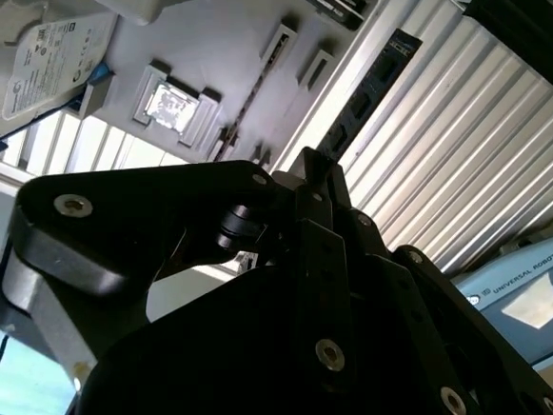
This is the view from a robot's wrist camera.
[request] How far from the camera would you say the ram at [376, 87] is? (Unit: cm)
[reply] Approximately 13.7 centimetres.
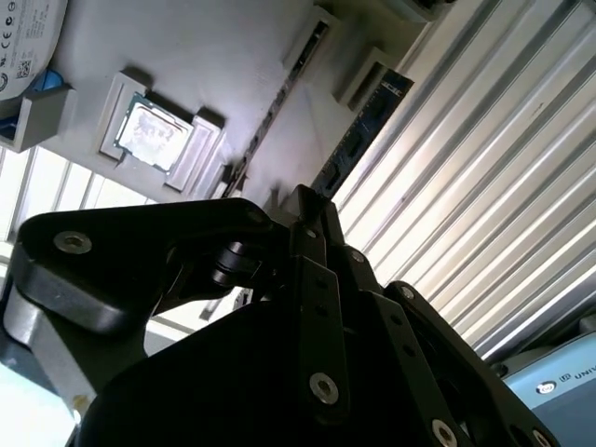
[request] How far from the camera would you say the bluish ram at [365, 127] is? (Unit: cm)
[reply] Approximately 13.7 centimetres.
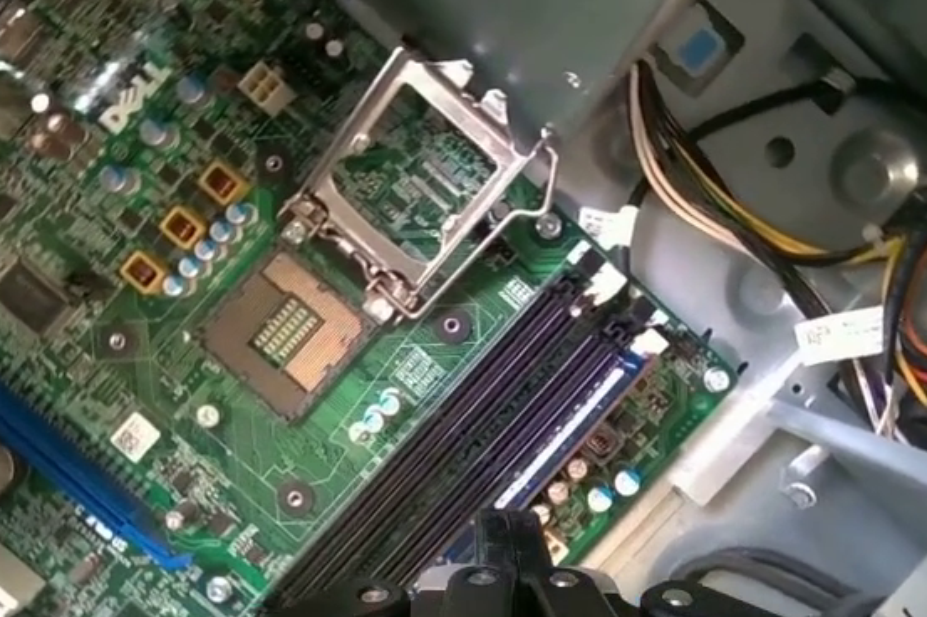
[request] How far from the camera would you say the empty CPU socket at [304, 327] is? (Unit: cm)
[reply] Approximately 20.9 centimetres.
